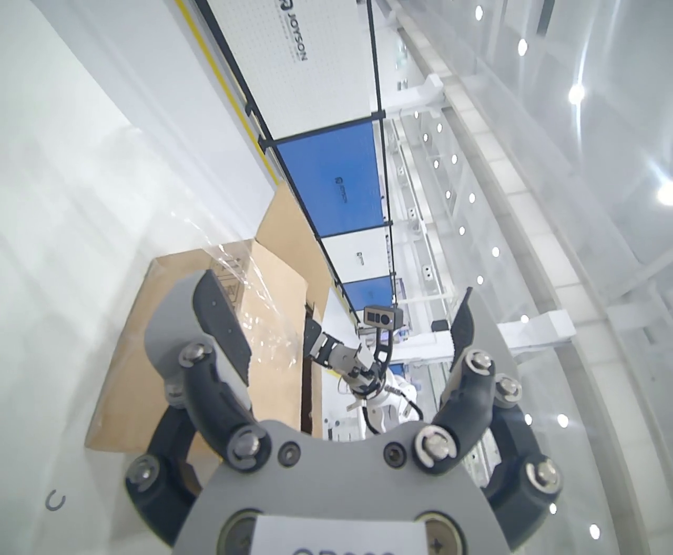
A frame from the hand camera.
1. What's the front-to-back distance from the spot at pixel (460,410) to the spot at pixel (332,182), relative to the camera (centimetres)? Just the number.
277.8
2. what is distance of the spot at pixel (427,343) to the camera
Measure in centimetres. Just the number.
595.5
3. Which is the more distant of the spot at pixel (195,383) and the spot at pixel (234,328)?
spot at pixel (234,328)
